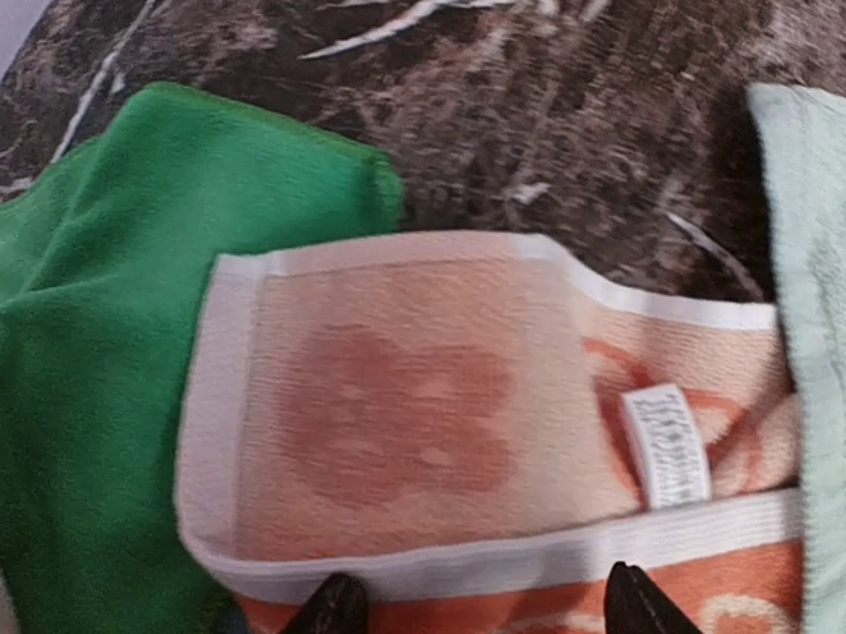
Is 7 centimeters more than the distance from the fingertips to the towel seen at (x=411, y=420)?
Yep

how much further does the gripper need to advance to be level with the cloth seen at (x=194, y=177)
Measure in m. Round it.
0.08 meters

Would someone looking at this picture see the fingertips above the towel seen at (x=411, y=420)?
Nope

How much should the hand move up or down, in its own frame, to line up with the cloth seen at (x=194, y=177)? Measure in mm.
Up by 70 millimeters

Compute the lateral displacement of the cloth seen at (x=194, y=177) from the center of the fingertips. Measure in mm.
Left by 90 millimeters

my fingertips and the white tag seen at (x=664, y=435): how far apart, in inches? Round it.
2 inches

